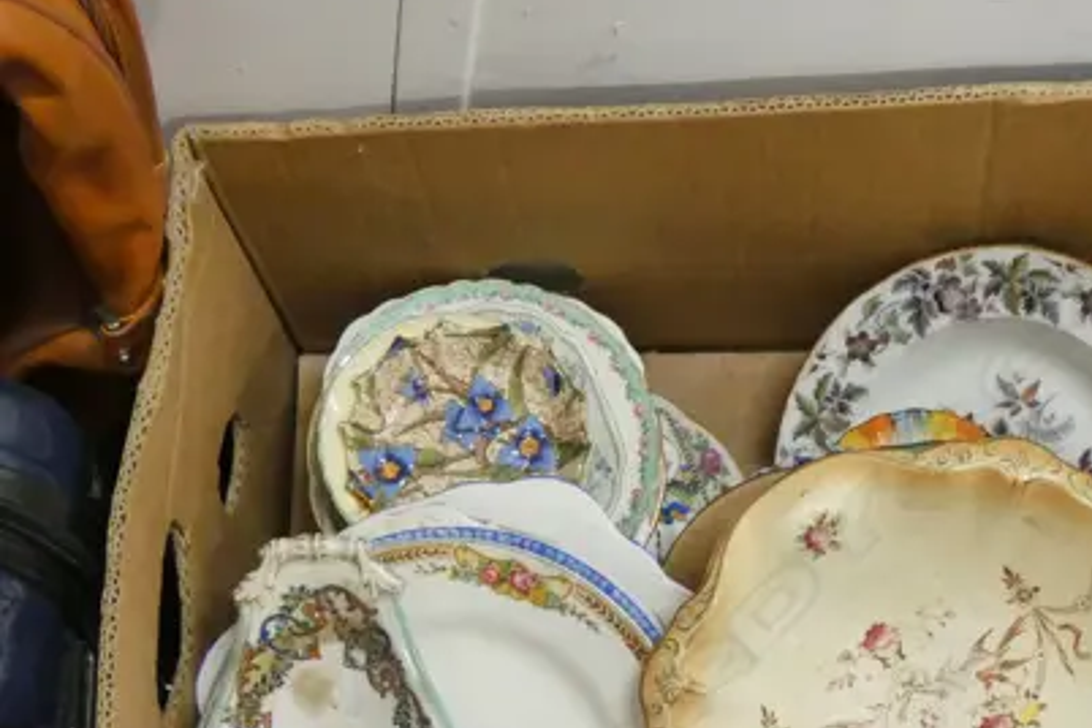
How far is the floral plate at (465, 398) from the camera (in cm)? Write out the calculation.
Endpoints: (309, 422), (661, 422)
True size ≈ 17.6 cm
Size in pixels = 661 - 309 = 352 px
Focal length ≈ 2420 px
Depth = focal length * true size / size in pixels = 2420 * 17.6 / 352 = 121.0 cm
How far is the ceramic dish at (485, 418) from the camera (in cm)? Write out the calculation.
Endpoints: (310, 420), (661, 420)
True size ≈ 17.6 cm
Size in pixels = 661 - 310 = 351 px
Depth = focal length * true size / size in pixels = 2420 * 17.6 / 351 = 121.3 cm
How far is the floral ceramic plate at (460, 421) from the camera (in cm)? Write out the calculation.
Endpoints: (309, 424), (660, 421)
True size ≈ 17.5 cm
Size in pixels = sqrt((660 - 309)^2 + (424 - 421)^2) = 351 px
Depth = focal length * true size / size in pixels = 2420 * 17.5 / 351 = 120.7 cm
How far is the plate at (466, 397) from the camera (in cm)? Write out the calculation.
Endpoints: (310, 419), (661, 417)
True size ≈ 17.5 cm
Size in pixels = sqrt((661 - 310)^2 + (419 - 417)^2) = 351 px
Depth = focal length * true size / size in pixels = 2420 * 17.5 / 351 = 120.7 cm
